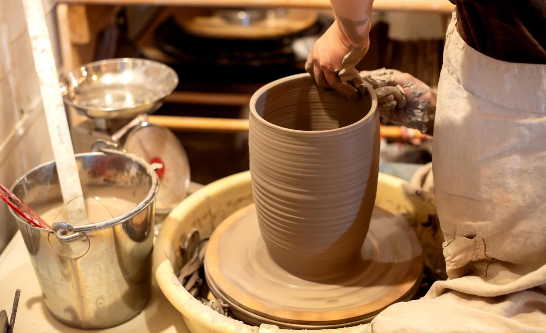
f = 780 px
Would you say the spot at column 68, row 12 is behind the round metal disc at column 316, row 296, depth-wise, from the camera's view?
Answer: Yep.
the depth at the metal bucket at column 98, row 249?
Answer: Approx. 1.162m.
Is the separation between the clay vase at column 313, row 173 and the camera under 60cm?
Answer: Nope.
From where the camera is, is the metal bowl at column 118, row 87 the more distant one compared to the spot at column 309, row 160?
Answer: Yep.
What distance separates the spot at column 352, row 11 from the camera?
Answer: Approx. 1.042m.
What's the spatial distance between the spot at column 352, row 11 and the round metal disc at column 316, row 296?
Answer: Approx. 0.435m.
